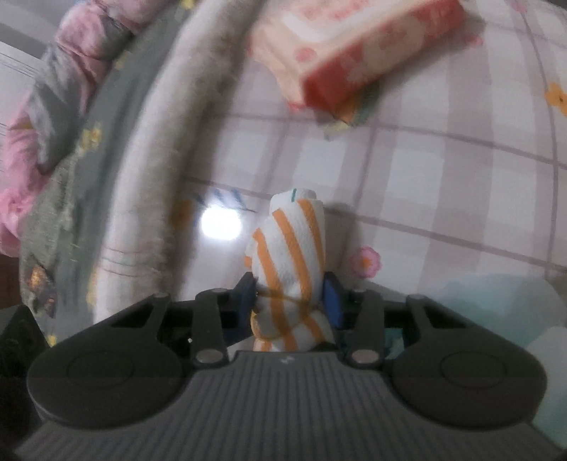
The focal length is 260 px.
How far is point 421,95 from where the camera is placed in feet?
0.536

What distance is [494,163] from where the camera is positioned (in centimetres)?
13.1

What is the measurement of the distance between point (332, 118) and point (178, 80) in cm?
15.6

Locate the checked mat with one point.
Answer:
(443, 170)

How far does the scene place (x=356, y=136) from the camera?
0.602 feet

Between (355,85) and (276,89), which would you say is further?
(276,89)

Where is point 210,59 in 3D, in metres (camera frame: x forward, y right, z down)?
(0.229, -0.080, -0.164)

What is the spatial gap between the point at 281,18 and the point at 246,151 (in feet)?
0.413

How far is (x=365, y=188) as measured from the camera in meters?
0.174

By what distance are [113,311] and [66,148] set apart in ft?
2.336

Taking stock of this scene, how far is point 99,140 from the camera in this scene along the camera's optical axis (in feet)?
1.237

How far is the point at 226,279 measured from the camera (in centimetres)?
21.3

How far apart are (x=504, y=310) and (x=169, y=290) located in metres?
0.269

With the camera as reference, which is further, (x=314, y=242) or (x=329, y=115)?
(x=329, y=115)

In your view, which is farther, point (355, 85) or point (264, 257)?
point (355, 85)

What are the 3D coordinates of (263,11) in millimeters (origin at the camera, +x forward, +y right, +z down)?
(261, -31, -263)

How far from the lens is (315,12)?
161 mm

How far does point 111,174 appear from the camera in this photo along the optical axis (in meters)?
0.257
